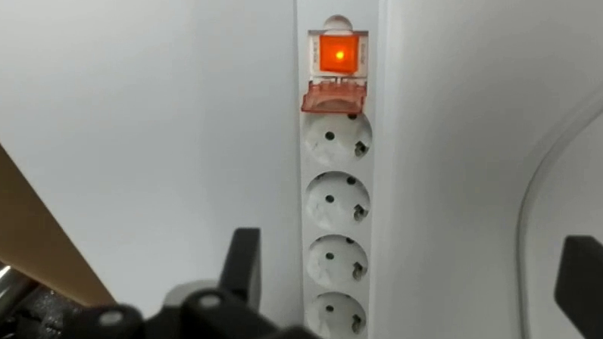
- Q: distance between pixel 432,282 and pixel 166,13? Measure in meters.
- 0.258 m
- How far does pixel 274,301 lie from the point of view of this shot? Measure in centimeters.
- 42.6 cm
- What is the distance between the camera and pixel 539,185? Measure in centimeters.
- 35.4 cm
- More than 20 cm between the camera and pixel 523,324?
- yes
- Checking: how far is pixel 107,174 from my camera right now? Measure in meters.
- 0.405 m
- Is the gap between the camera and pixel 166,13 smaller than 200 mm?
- no
